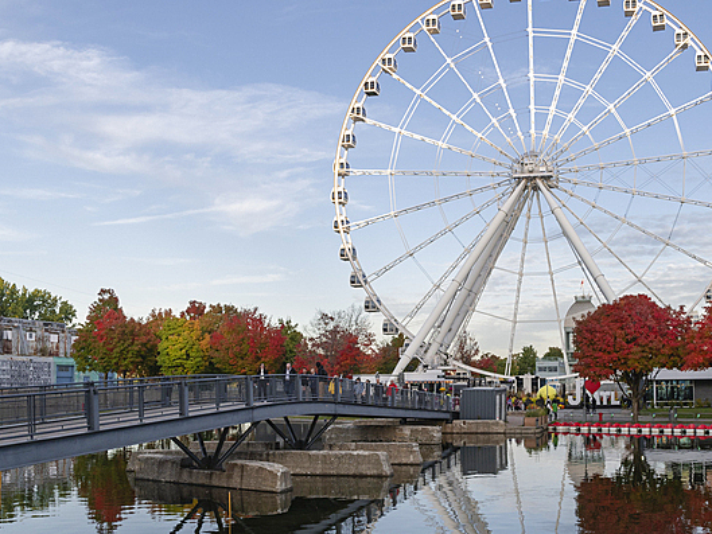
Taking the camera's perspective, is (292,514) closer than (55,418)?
No

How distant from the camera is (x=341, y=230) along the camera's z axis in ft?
206

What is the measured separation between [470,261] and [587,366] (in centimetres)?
1311

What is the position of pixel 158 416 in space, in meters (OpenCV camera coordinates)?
(-5.61, 4.29, 25.85)

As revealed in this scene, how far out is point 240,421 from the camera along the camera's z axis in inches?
1192

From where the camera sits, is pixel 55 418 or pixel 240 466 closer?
pixel 55 418

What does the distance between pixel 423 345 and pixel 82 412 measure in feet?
139

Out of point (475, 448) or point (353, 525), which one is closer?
point (353, 525)

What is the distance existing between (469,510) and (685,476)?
428 inches

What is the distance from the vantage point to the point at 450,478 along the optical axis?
36.7 m

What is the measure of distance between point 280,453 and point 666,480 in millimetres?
16357

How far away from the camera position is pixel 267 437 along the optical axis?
58784mm

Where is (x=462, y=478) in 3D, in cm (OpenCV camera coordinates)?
(442, 879, 3637)

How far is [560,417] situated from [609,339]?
364 inches

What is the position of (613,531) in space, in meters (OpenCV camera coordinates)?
(6.69, 6.91, 22.36)

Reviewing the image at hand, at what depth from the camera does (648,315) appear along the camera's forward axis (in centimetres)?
6325

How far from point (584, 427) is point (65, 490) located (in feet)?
118

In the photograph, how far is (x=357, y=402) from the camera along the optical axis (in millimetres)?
41270

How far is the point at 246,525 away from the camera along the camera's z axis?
26.1 meters

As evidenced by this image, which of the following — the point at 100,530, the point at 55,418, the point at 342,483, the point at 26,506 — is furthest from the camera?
the point at 342,483

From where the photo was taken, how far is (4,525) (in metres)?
26.4

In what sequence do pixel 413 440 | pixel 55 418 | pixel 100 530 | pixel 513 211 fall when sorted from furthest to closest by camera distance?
pixel 513 211
pixel 413 440
pixel 100 530
pixel 55 418

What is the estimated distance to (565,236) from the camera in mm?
59759
